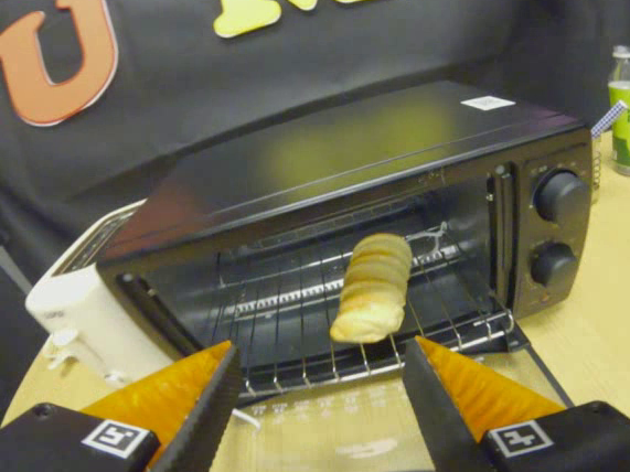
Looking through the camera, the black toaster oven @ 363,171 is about 196 mm away.
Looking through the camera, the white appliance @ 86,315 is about 244 mm away.
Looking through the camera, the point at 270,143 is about 319 mm away.
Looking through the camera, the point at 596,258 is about 288 mm away.
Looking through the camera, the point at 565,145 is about 170 mm away.
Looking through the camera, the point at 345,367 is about 256 mm away.
